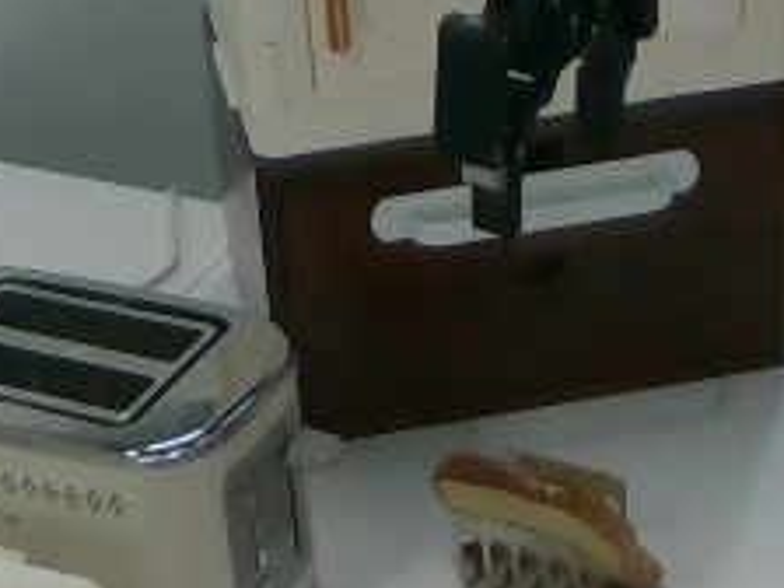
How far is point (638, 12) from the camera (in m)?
0.945
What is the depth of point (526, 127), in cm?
88.1
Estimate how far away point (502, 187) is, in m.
0.890
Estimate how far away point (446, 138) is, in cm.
86.9
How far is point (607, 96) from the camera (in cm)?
95.6
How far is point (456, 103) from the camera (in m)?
0.859
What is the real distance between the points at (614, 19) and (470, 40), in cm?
9.5
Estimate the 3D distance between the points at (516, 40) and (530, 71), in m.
0.025
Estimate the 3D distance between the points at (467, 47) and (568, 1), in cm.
6.2
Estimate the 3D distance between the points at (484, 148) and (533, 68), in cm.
4.8
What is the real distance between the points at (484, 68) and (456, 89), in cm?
1.7
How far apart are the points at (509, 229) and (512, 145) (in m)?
0.044
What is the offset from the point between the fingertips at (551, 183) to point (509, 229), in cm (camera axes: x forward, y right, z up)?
-3.8, -2.2, -2.3
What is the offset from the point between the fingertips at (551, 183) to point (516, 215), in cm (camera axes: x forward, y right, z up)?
-4.4, -2.0, -1.7
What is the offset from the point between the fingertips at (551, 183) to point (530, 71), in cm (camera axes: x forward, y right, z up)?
-5.7, -1.5, 4.1
